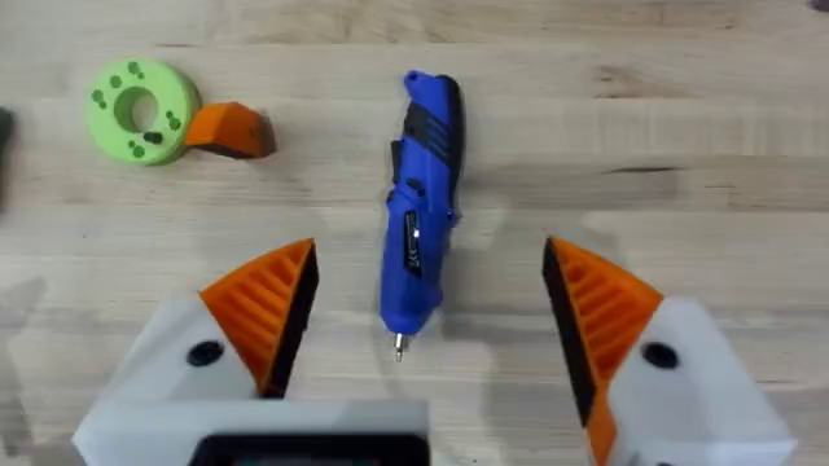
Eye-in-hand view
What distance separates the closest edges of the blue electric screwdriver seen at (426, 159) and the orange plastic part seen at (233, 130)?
~10.4 centimetres
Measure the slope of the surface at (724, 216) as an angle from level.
~0°
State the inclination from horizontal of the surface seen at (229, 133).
~86°
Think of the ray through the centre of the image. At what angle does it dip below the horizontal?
~85°
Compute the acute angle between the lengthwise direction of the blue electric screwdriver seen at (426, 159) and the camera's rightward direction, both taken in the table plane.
~84°
